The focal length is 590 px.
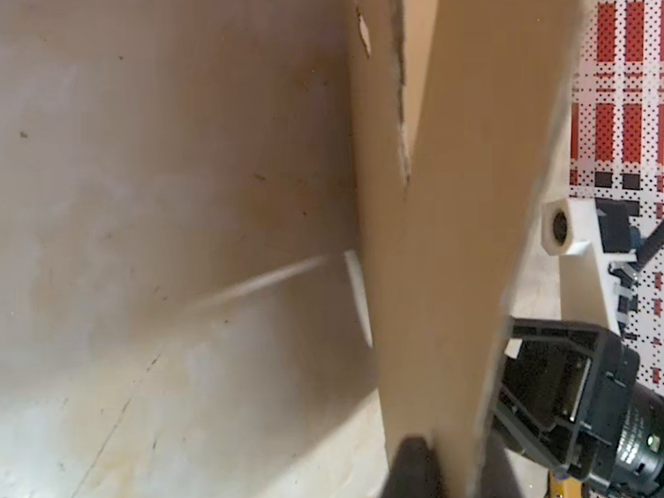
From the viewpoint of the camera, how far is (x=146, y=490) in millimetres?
242

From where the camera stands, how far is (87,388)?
0.713ft

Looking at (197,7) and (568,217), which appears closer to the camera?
(197,7)

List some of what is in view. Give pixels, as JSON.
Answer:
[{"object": "box", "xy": [470, 157]}]

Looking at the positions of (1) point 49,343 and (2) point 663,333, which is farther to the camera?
(2) point 663,333

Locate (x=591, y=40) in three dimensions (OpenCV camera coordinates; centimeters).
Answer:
(32.1, -23.9, 66.6)

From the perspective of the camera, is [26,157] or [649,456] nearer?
[26,157]

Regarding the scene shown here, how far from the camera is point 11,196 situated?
188 mm

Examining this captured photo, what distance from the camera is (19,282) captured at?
19.4 cm

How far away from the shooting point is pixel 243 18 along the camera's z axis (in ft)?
0.788

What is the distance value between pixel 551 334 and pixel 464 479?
242 millimetres

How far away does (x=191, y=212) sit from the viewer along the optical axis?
0.236 m

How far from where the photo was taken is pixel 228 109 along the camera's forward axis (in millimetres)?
242

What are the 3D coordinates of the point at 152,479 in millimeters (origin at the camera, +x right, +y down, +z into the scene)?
(-59, 72, 244)

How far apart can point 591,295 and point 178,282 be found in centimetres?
23.2

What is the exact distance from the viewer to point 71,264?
0.205m

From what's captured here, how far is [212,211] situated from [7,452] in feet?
0.293

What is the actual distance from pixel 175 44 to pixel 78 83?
0.038m
